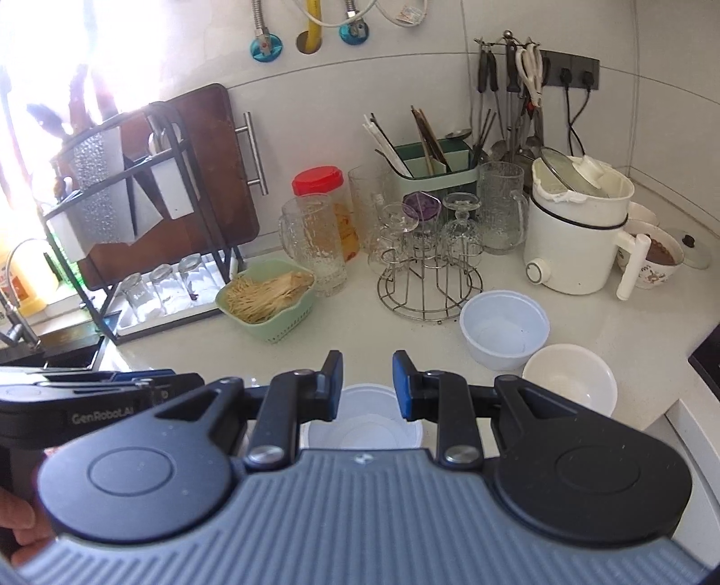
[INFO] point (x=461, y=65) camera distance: 0.543 metres
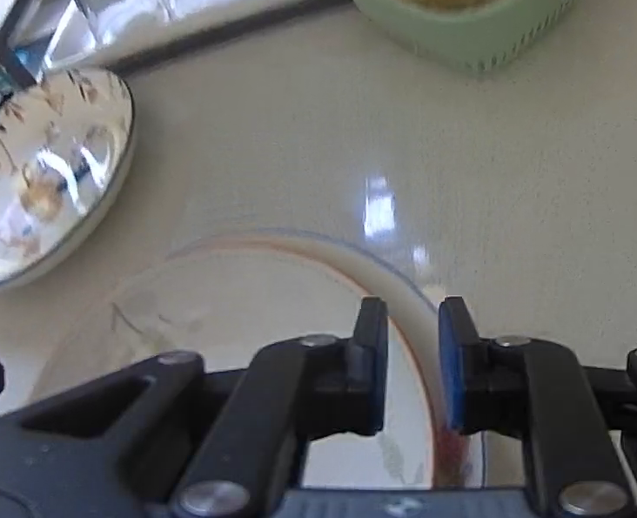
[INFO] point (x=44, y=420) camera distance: 0.075 metres
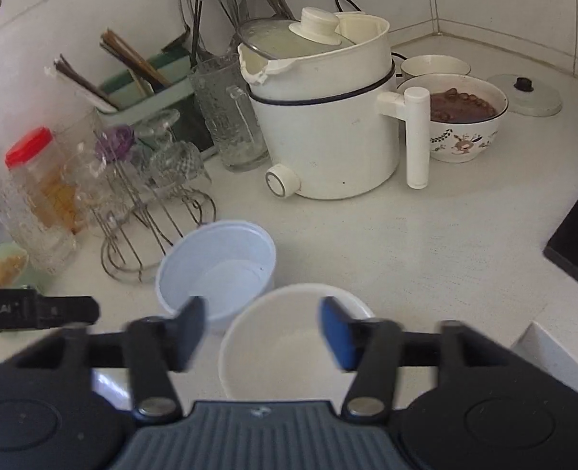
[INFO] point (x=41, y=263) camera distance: 0.406 metres
